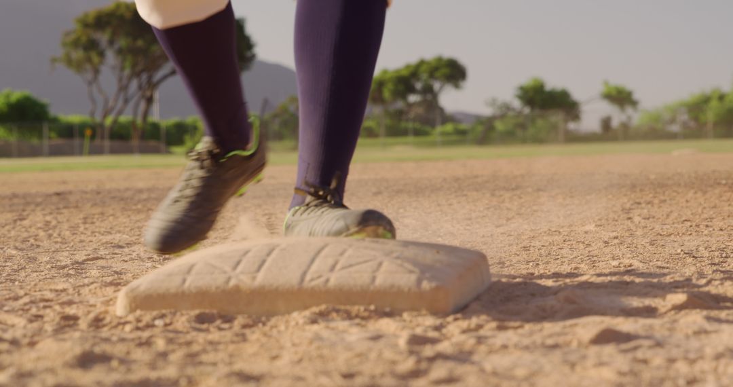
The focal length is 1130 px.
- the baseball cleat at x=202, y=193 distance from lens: 1506 millimetres
